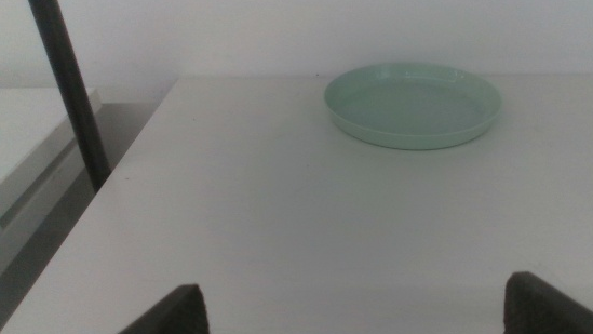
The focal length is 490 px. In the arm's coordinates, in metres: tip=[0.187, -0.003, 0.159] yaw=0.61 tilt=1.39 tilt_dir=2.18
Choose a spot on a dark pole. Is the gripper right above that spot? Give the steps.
Dark pole: at (69, 91)
Spot straight below the gripper: below the picture
Offset right in the picture ≈ -0.222 m
Offset up in the picture ≈ 0.293 m
Picture right, in the arm's axes = (cos(yaw), sin(yaw)) = (cos(0.61), sin(0.61)) = (0.820, 0.573)
Picture up, in the arm's axes = (-sin(yaw), cos(yaw)) = (-0.573, 0.820)
Move = offset right × picture right + offset up × picture up = -0.222 × (0.820, 0.573) + 0.293 × (-0.573, 0.820) = (-0.350, 0.113) m
New position = tip + move = (0.187, -0.003) + (-0.350, 0.113) = (-0.163, 0.110) m
Length of the move = √((-0.350)² + 0.113²) = 0.368 m
Lined up (within 0.02 m)? 0.368 ≥ 0.02, so no
